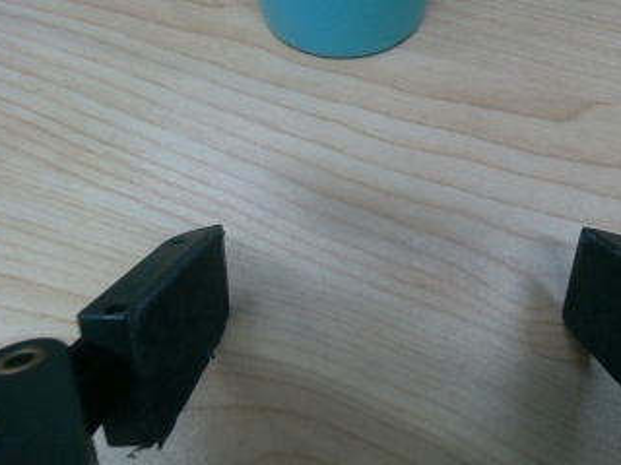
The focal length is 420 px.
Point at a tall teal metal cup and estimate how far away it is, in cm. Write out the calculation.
Location: (330, 28)
Endpoints: (270, 29), (416, 29)
Apparent size = 416 − 270 = 146 px
Actual size ≈ 5.0 cm
Depth = focal length × actual size / apparent size = 420 × 5.0 / 146 = 14.4 cm
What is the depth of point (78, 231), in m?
0.114
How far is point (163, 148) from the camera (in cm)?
12.7
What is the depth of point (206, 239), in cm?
7.9
